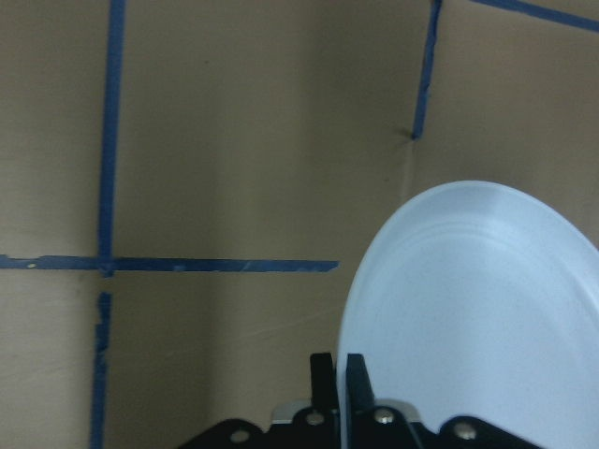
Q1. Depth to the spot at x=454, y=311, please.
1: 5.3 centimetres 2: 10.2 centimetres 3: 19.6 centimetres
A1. 3

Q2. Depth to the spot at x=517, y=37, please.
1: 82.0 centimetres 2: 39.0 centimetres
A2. 2

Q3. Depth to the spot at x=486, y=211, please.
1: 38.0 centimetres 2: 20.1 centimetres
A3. 2

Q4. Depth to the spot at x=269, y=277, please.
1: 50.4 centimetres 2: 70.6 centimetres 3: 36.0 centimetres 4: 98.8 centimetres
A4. 3

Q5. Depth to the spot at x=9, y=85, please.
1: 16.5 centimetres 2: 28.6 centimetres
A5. 2

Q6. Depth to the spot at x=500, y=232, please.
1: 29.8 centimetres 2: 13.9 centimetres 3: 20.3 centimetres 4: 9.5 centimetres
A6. 3

